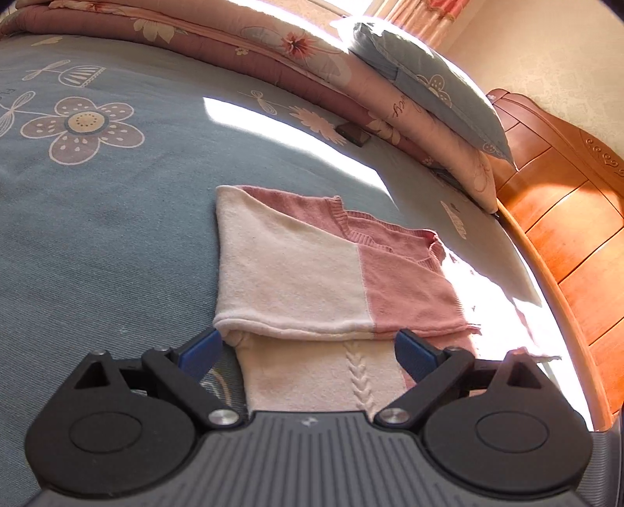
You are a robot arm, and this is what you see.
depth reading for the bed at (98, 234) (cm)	18.3
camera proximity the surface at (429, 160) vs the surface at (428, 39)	surface at (429, 160)
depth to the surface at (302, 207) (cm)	33.1
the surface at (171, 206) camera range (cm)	24.0
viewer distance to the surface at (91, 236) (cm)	17.8
